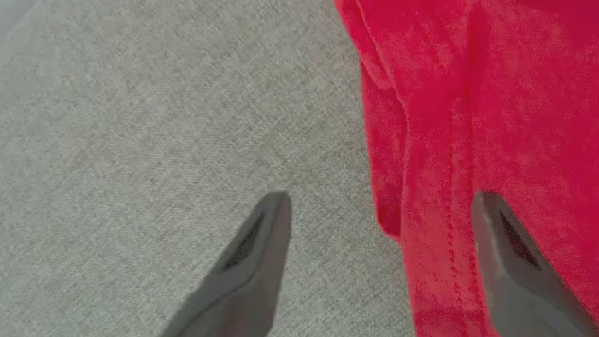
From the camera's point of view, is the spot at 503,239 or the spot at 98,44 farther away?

The spot at 98,44.

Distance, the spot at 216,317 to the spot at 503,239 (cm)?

Just about 4.9 cm.

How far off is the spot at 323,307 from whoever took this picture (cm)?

16.1 cm.

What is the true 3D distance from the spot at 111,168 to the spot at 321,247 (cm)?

Around 9.3 cm.

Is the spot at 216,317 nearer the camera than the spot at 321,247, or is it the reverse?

The spot at 216,317 is the nearer one.

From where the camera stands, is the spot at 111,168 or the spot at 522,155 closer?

The closer one is the spot at 522,155.

